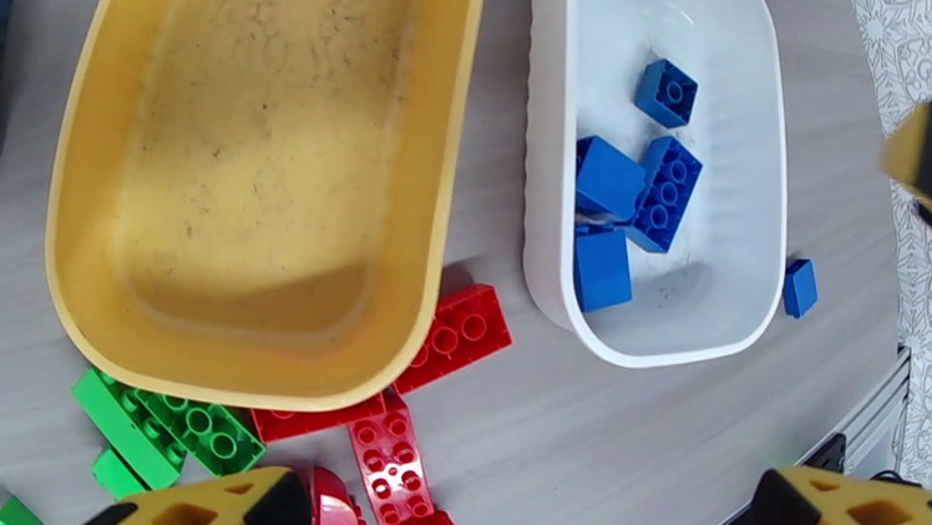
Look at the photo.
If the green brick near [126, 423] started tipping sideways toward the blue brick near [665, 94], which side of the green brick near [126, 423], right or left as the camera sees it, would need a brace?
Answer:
right
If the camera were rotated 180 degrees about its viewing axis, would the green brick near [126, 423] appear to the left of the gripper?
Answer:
no
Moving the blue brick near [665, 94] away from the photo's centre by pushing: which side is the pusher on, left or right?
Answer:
left
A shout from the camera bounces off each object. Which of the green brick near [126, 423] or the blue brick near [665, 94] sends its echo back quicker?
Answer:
the green brick
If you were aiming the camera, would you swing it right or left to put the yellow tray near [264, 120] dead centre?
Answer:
left
